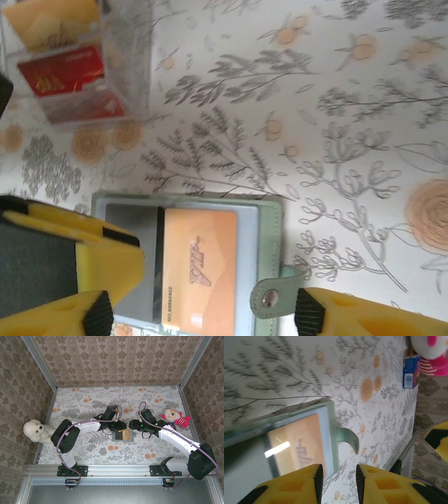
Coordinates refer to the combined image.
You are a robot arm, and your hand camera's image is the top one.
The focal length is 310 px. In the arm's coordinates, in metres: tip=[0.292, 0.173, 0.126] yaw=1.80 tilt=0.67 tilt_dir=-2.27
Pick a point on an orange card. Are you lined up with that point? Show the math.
Orange card: at (200, 273)
Spot straight below the gripper: (278, 254)
Gap right in the picture ~ -0.052 m
Gap up in the picture ~ -0.013 m
Picture right, in the arm's axes = (cos(yaw), sin(yaw)) = (cos(1.80), sin(1.80)) = (-0.227, 0.974)
Picture up, in the arm's axes = (-sin(yaw), cos(yaw)) = (-0.974, -0.227)
Move = gap right * picture right + gap up * picture up = -0.052 * (-0.227, 0.974) + (-0.013) * (-0.974, -0.227) = (0.024, -0.048) m
Goal = tip + move = (0.292, 0.173) + (0.024, -0.048) = (0.316, 0.125) m
Distance to move = sqrt(0.024**2 + (-0.048)**2) = 0.054 m
Lined up (within 0.02 m)? 0.054 >= 0.02, so no
